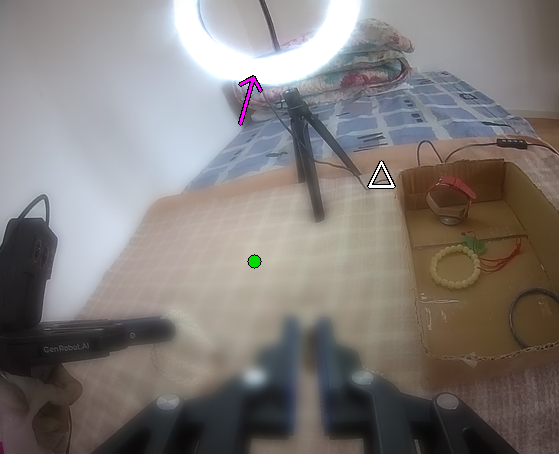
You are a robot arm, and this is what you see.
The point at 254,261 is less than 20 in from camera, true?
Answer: Yep.
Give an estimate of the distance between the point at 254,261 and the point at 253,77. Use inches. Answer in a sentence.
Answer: The straight-line distance between the point at 254,261 and the point at 253,77 is 10.4 in.
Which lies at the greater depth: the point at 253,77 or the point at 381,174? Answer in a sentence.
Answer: From the camera's viewpoint, the farther of the point at 253,77 and the point at 381,174 is the point at 381,174.
